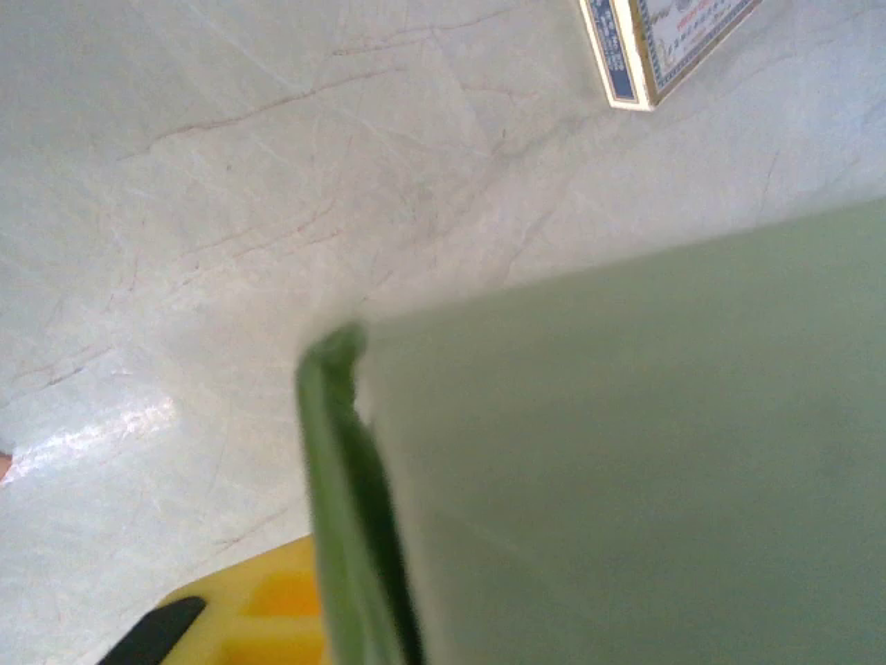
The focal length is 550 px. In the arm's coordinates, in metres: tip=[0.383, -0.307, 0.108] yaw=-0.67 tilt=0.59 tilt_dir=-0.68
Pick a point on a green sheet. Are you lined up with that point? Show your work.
Green sheet: pixel (623, 387)
Where the gripper would land: (270, 347)
Offset right in the image ≈ 0.116 m
Offset up in the image ≈ -0.036 m
Image right, in the arm's axes = (cos(yaw), sin(yaw)) = (cos(-0.67), sin(-0.67)) = (0.784, -0.621)
Image up, in the arm's axes = (-sin(yaw), cos(yaw)) = (0.621, 0.784)
Move = offset right · image right + offset up · image up = 0.116 · (0.784, -0.621) + (-0.036) · (0.621, 0.784) = (0.069, -0.100) m
Goal = tip + move = (0.383, -0.307) + (0.069, -0.100) = (0.452, -0.407) m
Length of the move = √(0.069² + (-0.100)²) = 0.121 m
Lined up (within 0.02 m)? 0.121 ≥ 0.02, so no
